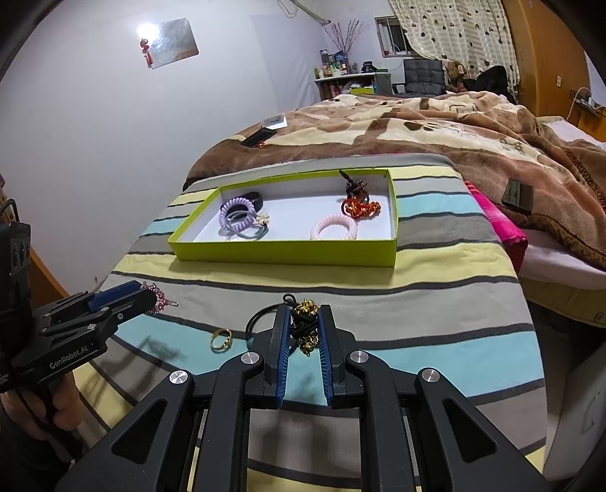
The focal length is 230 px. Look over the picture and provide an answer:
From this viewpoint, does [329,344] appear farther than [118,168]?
No

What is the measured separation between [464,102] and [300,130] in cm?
93.0

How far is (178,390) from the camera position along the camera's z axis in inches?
2.15

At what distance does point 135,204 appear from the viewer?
4.025 ft

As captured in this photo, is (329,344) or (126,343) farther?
(126,343)

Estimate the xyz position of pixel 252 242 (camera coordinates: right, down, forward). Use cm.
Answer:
(-4.8, -1.1, 22.6)

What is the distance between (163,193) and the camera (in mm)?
1355

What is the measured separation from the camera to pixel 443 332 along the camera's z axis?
5.64 inches

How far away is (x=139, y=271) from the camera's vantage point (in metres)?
0.301

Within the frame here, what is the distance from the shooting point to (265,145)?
835mm

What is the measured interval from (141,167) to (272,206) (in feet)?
4.554

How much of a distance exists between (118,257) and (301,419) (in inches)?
65.28

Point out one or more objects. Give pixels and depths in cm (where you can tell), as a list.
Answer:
- green box (288, 256): 22.6 cm
- gold ring (222, 339)
- phone (517, 195)

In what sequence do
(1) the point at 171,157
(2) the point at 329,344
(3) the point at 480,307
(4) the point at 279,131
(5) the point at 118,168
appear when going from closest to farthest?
1. (2) the point at 329,344
2. (3) the point at 480,307
3. (4) the point at 279,131
4. (5) the point at 118,168
5. (1) the point at 171,157

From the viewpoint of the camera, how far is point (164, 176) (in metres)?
1.326

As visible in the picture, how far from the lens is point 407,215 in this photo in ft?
0.826

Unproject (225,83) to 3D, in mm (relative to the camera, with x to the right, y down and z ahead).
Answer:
(-587, -1323, 1380)

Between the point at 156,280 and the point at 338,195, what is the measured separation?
280 millimetres
